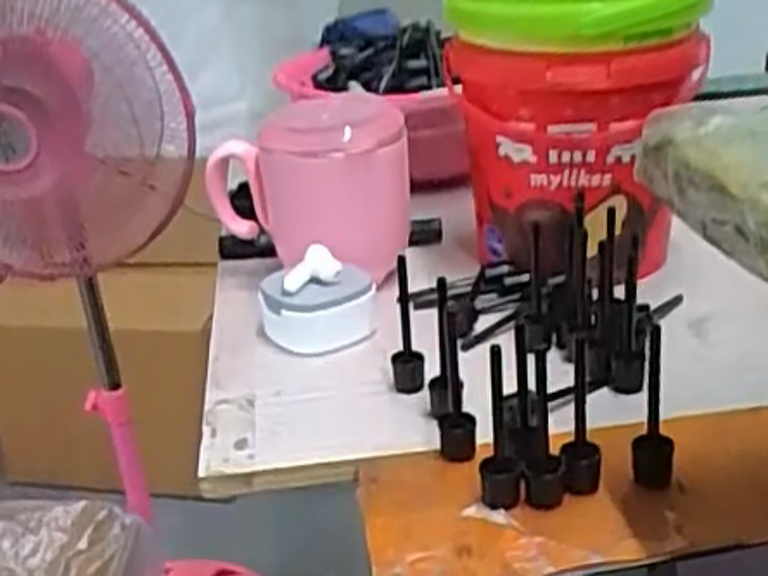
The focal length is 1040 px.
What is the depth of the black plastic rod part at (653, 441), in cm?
37.1
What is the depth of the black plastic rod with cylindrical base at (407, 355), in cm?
45.9
